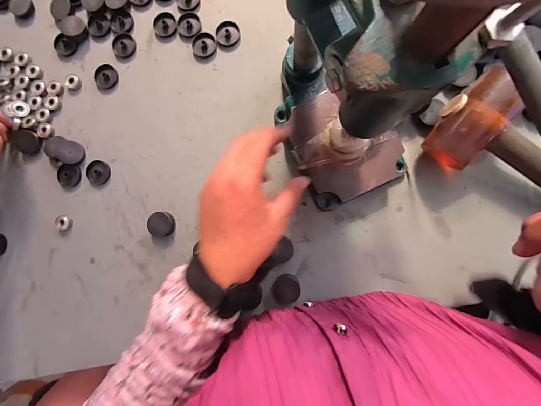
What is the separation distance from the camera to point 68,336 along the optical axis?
35.1 centimetres

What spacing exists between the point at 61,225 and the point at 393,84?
1.410 ft

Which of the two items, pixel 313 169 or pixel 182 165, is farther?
pixel 182 165

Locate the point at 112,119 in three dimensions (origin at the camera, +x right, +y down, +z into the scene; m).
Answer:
(-0.226, -0.120, 0.360)

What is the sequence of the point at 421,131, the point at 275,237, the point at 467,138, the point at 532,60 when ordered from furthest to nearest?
1. the point at 421,131
2. the point at 467,138
3. the point at 275,237
4. the point at 532,60

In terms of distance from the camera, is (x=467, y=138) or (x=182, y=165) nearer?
(x=467, y=138)

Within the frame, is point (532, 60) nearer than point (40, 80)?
Yes

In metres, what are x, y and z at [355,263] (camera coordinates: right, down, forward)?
(0.106, 0.075, 0.338)

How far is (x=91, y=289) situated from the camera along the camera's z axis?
358mm

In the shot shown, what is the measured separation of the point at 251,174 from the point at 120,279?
26.4 cm

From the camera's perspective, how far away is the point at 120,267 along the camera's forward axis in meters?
0.355

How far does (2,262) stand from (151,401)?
0.319 metres

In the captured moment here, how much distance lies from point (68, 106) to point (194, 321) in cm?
35.7

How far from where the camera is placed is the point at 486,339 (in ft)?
0.749

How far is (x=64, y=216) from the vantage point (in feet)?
1.172

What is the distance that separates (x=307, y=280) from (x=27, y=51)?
0.516 metres

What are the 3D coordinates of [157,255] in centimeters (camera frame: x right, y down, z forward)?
(-15.6, 7.2, 35.4)

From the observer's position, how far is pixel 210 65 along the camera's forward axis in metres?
0.350

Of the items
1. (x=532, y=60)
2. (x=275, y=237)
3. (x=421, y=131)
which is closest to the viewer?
(x=532, y=60)

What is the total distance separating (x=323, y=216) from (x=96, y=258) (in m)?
0.317

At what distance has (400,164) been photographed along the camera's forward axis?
333 mm

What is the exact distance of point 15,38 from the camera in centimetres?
36.0

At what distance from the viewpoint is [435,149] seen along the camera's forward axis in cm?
29.9
